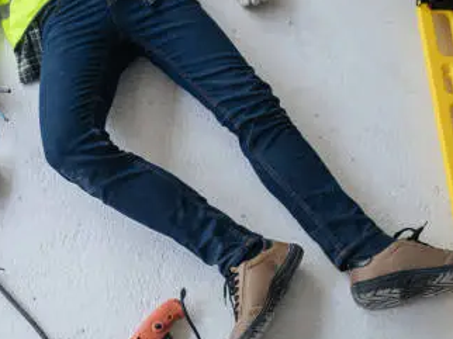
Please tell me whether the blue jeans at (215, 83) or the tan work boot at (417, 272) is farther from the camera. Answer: the blue jeans
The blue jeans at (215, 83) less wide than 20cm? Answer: nope
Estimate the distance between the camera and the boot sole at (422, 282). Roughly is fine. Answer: 118cm
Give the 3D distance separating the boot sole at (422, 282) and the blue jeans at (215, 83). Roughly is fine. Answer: 55cm
